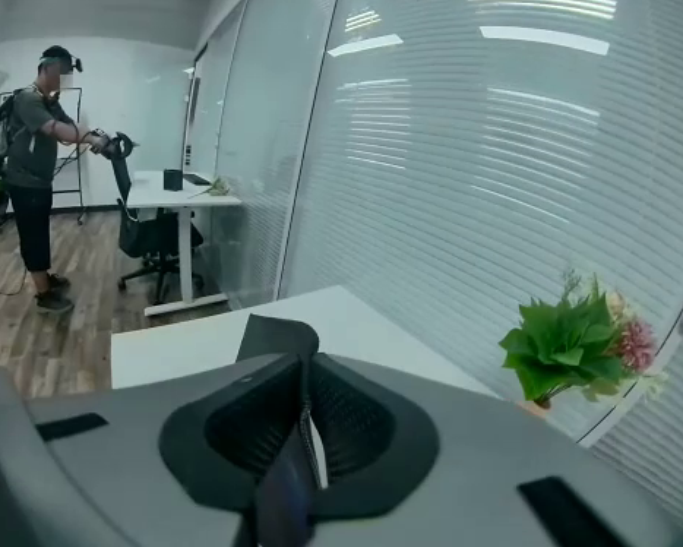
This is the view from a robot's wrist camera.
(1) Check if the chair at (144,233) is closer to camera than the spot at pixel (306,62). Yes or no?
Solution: No.
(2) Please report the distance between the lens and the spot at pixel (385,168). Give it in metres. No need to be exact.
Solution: I'd say 0.57 m.
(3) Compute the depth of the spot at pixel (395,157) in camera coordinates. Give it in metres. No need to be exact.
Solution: Estimated at 0.54 m.
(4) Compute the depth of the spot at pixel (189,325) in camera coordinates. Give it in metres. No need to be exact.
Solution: Maybe 0.39 m.
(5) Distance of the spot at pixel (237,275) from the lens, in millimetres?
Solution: The camera is 1373 mm from the spot at pixel (237,275).
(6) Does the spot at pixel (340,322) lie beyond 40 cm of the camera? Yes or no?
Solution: Yes.
